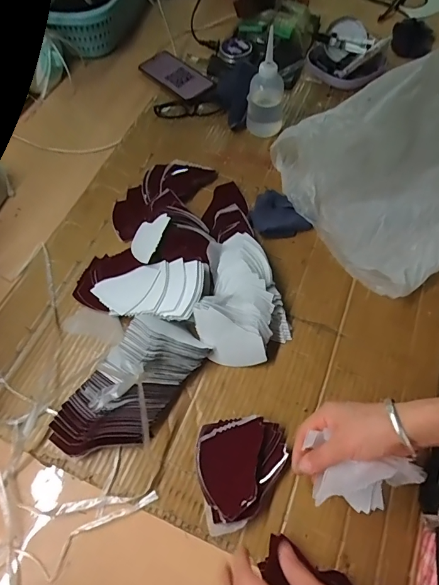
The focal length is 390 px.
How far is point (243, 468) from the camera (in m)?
0.427
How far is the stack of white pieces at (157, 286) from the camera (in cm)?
53.8
